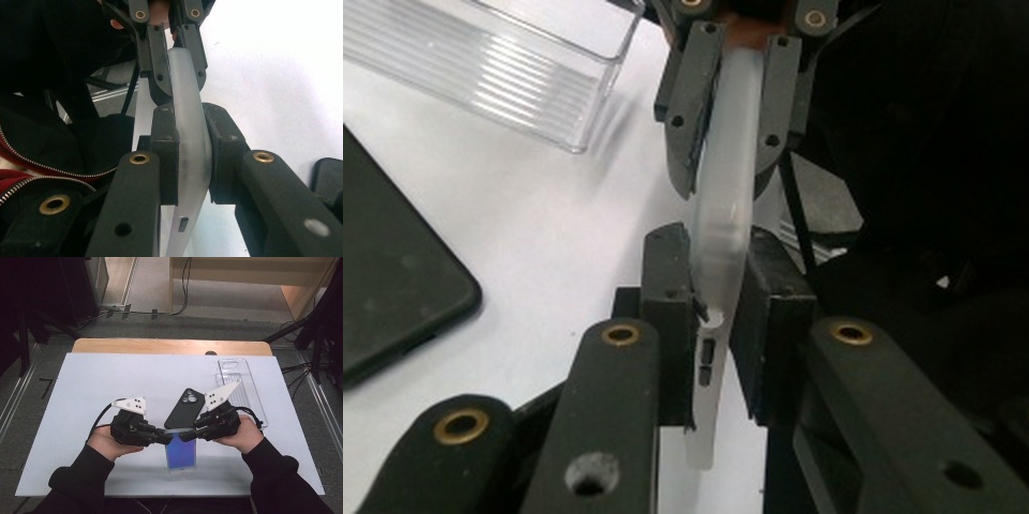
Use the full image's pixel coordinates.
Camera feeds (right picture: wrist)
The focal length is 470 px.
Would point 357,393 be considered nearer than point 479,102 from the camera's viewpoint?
Yes

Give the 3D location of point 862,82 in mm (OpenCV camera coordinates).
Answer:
(103, -102, 277)

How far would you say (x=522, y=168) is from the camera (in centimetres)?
28.4

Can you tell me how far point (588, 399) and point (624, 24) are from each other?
17.54 inches

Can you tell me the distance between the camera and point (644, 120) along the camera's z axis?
1.196ft

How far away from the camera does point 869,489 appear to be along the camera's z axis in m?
0.056

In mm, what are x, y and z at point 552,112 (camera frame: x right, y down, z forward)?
(-95, -103, 325)

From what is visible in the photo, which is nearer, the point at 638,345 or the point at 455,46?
the point at 638,345

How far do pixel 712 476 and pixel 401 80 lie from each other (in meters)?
0.298

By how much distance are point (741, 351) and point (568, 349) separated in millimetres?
156

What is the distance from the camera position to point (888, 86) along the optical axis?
27.7cm

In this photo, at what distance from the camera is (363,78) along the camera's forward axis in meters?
0.273

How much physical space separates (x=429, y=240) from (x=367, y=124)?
3.76 inches

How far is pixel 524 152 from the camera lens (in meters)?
0.293

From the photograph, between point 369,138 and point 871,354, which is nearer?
point 871,354

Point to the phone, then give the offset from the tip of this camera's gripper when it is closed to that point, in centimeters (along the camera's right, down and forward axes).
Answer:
(721,266), offset (0.4, 0.0, -2.2)

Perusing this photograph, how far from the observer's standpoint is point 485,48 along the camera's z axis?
0.335 m

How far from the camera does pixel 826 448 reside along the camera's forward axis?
75 millimetres
